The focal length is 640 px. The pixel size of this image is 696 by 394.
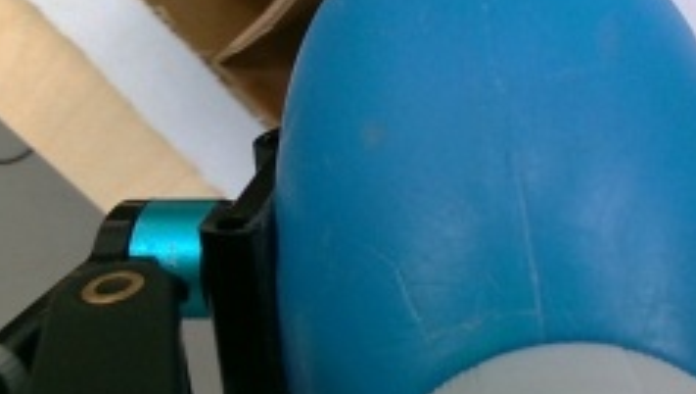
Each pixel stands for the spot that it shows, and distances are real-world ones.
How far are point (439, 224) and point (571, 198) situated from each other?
0.015 m

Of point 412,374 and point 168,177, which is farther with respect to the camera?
point 168,177

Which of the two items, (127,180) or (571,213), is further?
(127,180)

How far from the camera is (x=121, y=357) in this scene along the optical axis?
0.218 ft

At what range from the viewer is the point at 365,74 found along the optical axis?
0.081m

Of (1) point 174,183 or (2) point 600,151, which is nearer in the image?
(2) point 600,151

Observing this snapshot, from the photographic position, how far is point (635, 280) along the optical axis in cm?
6.5

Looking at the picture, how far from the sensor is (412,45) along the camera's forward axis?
0.080 meters

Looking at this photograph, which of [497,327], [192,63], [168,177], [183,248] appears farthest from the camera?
[168,177]

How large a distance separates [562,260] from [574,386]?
0.047ft

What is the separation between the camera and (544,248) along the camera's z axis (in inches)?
2.64

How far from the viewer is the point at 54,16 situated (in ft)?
1.441

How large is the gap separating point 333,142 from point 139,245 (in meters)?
0.030

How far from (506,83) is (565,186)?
15mm

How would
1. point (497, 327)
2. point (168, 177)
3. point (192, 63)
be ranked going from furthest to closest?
point (168, 177)
point (192, 63)
point (497, 327)

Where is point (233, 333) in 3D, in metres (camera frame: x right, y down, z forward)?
(-0.014, 0.017, 0.086)

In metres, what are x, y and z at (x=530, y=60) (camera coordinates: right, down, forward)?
(0.022, -0.017, 0.075)

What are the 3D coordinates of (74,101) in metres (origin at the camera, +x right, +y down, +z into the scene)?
(-0.182, -0.066, 0.460)

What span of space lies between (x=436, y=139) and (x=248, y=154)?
38.1 centimetres

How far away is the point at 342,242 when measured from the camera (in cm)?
7.6

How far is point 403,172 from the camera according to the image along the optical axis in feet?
0.243

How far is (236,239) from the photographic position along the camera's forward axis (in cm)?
8.2

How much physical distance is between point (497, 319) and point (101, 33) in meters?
0.428
